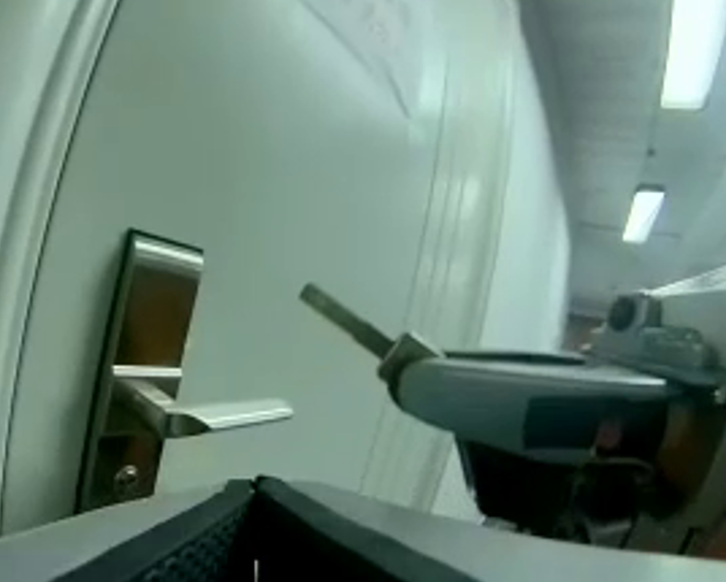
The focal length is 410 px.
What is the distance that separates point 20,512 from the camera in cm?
20.5

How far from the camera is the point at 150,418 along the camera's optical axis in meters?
0.25

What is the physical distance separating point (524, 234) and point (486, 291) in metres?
0.62

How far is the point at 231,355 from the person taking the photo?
36.9 cm

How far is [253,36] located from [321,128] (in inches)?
5.01

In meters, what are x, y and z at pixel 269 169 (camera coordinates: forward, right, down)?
(0.374, -0.085, -0.117)

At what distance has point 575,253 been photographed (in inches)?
147.52

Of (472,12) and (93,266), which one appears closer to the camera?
(93,266)

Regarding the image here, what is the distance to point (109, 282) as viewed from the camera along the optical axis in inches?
9.86

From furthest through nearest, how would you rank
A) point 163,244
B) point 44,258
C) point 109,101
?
point 163,244 > point 109,101 > point 44,258

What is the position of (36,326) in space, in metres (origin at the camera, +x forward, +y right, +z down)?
(0.207, -0.207, 0.025)

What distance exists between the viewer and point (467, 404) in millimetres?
158

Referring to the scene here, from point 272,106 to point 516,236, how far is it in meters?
1.19

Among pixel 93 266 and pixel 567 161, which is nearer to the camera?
pixel 93 266

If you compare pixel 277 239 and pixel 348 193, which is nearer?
pixel 277 239

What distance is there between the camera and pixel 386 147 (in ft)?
1.84

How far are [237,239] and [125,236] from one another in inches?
4.37

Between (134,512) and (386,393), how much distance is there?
62.4 cm

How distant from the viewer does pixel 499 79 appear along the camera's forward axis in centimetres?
103.3

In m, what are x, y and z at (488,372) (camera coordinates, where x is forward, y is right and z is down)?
(0.157, 0.047, 0.030)

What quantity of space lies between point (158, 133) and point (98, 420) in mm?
223

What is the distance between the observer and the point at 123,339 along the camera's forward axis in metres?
0.26

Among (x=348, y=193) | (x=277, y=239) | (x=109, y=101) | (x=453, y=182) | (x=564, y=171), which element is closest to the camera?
(x=109, y=101)
